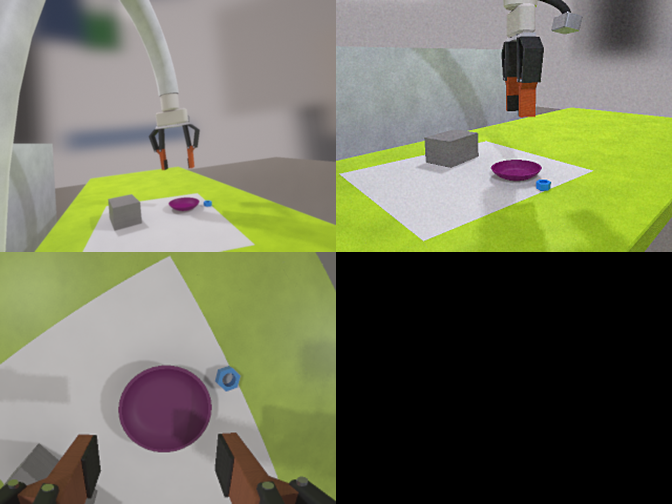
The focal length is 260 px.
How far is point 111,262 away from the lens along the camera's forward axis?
206 millimetres

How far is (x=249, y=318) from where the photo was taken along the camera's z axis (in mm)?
227

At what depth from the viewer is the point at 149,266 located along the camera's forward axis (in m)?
0.210

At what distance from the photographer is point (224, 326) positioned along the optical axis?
227mm

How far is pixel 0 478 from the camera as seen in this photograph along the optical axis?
24.9 cm

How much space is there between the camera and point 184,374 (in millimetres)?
221

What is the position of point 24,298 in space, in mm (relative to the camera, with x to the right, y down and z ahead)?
(-131, -73, 206)

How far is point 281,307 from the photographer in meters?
0.227

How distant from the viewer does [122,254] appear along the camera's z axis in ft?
0.673

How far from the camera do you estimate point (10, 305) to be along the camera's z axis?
0.677 feet
